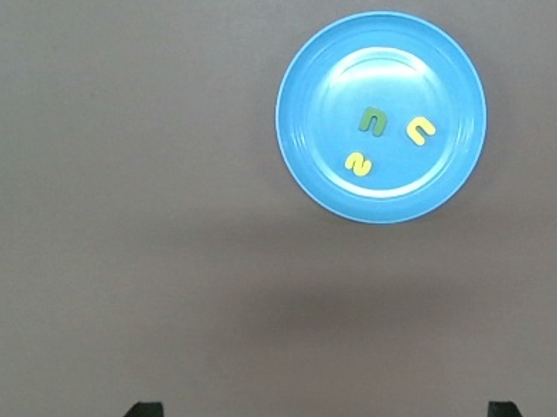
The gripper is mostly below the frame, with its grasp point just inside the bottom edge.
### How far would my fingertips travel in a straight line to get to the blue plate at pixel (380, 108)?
~39.8cm

